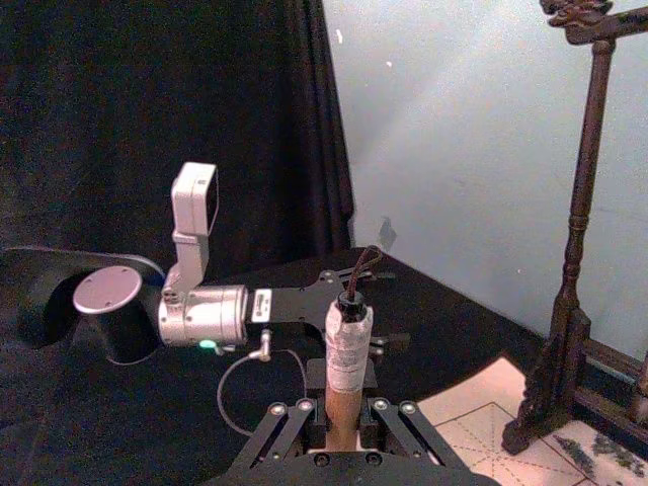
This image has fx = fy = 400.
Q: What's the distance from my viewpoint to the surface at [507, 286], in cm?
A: 55.9cm.
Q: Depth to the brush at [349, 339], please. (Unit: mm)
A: 114mm.
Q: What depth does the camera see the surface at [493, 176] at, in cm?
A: 54.2cm.
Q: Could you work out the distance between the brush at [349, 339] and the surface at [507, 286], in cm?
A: 51.3cm.
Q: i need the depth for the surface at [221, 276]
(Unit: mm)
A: 918mm.
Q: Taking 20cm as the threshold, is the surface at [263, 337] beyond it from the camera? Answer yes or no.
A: Yes.
